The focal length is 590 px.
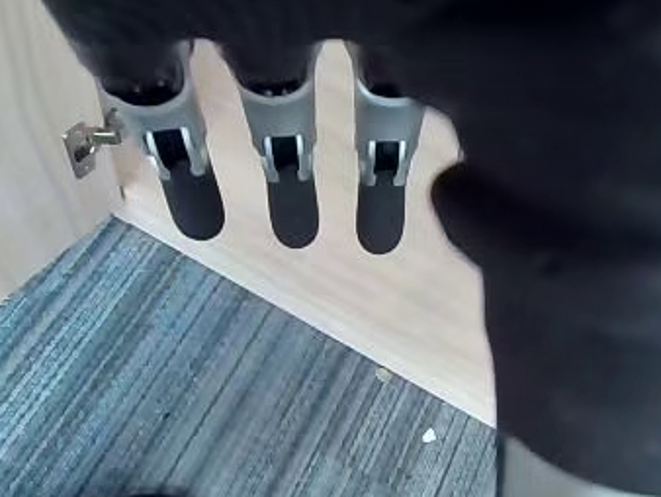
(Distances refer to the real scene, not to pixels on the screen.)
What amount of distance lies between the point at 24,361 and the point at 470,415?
1.550 ft

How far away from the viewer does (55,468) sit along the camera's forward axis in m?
0.55

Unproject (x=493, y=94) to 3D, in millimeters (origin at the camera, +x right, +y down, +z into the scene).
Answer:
(14, -13, 52)

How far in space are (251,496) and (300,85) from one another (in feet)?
1.70

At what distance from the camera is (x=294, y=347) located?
2.135 ft

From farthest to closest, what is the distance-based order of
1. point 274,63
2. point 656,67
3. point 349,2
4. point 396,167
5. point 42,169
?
point 42,169 → point 396,167 → point 274,63 → point 349,2 → point 656,67

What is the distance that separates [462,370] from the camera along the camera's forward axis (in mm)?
623

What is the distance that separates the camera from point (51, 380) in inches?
23.15

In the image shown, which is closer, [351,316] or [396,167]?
[396,167]

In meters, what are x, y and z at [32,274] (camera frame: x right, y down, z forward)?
(-0.278, 0.027, 0.576)

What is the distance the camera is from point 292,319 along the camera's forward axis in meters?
0.67

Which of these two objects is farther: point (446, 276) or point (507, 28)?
point (446, 276)

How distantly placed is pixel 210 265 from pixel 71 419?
0.696 ft

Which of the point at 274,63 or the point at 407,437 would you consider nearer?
the point at 274,63

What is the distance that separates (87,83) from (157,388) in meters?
0.29

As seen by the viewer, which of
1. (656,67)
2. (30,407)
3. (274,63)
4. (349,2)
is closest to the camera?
(656,67)

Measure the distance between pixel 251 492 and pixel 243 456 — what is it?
0.119 feet

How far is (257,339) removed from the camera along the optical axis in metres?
0.65

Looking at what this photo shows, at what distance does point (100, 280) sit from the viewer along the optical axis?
64.3cm

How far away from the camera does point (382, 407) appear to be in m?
0.64

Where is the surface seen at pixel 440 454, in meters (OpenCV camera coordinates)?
(0.123, 0.227, 0.626)

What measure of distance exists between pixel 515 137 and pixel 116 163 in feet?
1.86

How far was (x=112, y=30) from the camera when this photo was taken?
0.09 metres
